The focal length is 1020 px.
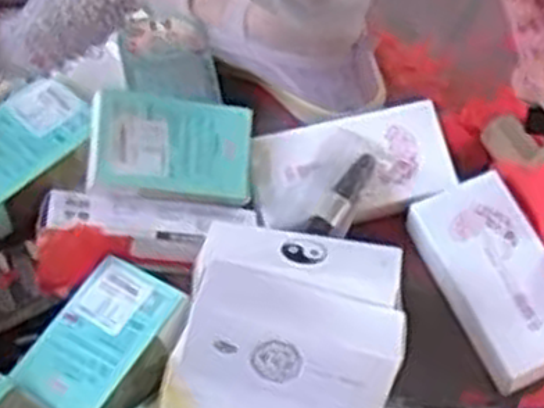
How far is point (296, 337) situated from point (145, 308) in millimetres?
113

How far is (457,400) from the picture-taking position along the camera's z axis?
0.715 metres

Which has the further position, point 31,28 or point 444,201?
point 444,201

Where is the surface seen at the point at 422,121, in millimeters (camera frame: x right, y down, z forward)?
(116, -64, 777)

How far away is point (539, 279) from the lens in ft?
2.338

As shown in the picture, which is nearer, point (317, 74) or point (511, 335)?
point (511, 335)

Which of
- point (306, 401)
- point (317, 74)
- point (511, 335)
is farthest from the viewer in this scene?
point (317, 74)

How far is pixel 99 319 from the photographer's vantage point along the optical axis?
26.75 inches

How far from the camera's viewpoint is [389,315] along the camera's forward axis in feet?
2.100

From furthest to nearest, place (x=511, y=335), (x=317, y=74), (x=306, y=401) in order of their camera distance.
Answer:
(x=317, y=74) → (x=511, y=335) → (x=306, y=401)

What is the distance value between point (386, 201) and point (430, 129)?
7.1 centimetres

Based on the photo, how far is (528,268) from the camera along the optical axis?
71.8 cm

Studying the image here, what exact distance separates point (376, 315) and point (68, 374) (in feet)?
0.652

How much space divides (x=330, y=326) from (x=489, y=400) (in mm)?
155

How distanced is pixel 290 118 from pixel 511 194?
7.23 inches

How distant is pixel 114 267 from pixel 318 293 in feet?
0.482

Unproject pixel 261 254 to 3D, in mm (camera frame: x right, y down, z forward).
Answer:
(-6, 33, 663)

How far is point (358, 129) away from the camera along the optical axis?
0.766 metres

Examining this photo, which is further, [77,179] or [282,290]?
[77,179]

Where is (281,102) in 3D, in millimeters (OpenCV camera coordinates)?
(8, -81, 805)

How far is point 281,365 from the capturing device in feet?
2.031

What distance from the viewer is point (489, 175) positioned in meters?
0.757

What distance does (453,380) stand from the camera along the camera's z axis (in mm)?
722
